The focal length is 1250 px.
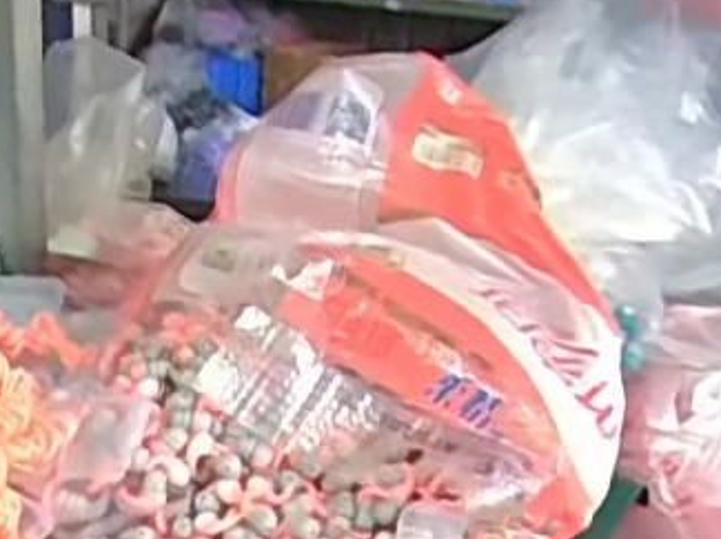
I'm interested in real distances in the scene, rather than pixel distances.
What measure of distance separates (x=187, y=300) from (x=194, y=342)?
0.028m

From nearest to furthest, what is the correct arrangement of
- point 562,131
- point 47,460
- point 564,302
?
point 47,460
point 564,302
point 562,131

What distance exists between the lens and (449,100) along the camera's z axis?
2.545ft

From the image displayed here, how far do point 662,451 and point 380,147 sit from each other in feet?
0.843

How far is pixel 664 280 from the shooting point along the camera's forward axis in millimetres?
1055

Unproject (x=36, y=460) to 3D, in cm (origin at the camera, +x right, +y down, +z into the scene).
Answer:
(-15.4, 9.1, 58.7)

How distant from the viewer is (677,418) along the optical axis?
77.9 centimetres

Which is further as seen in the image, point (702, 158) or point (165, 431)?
point (702, 158)

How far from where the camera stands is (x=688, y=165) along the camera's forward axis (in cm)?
105.5

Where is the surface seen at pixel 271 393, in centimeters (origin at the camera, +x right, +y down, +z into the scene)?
(-4.5, 6.3, 62.8)

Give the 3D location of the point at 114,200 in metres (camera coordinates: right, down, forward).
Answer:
(-0.188, -0.052, 0.955)

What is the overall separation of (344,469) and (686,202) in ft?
1.710

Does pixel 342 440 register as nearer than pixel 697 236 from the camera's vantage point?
Yes

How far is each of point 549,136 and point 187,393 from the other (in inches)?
18.85

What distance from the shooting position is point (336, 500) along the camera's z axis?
63.6 cm

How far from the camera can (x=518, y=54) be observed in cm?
100.8

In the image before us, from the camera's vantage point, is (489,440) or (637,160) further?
(637,160)

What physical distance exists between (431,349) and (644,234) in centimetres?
43.5

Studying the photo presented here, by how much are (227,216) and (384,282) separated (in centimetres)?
16.8

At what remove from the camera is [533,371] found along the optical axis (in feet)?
2.173

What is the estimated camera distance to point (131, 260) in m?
0.909

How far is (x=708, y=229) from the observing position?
1054 mm

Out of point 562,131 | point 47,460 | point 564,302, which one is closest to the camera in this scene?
point 47,460
